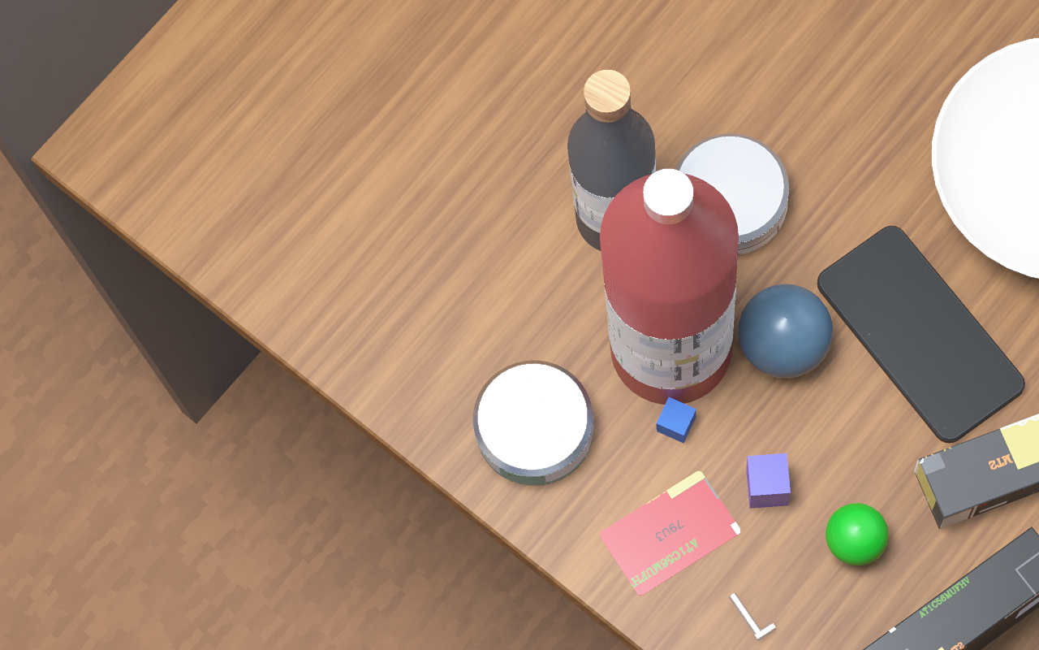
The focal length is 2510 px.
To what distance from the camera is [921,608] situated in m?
1.65

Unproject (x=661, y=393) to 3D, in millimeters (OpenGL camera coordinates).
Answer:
(100, -48, -1772)

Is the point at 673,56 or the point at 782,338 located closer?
the point at 782,338

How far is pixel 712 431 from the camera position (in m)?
1.79

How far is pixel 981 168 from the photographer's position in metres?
1.83

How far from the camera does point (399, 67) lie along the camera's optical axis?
1892mm

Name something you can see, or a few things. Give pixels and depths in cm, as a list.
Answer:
- block (768, 480): 173.8 cm
- ball (856, 534): 171.6 cm

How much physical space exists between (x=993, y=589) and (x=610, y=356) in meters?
0.33

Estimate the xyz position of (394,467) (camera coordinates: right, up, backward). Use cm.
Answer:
(-12.7, -14.4, -253.3)

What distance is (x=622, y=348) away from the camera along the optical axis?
172.2cm

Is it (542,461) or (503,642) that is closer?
(542,461)

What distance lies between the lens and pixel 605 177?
1698 mm

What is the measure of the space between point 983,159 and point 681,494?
33.3cm

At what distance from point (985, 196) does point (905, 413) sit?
17.3 cm

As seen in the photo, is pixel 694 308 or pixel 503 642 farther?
pixel 503 642

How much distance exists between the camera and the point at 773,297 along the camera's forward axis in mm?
1753

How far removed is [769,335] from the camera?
1744 millimetres

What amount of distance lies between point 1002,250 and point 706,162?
8.68 inches
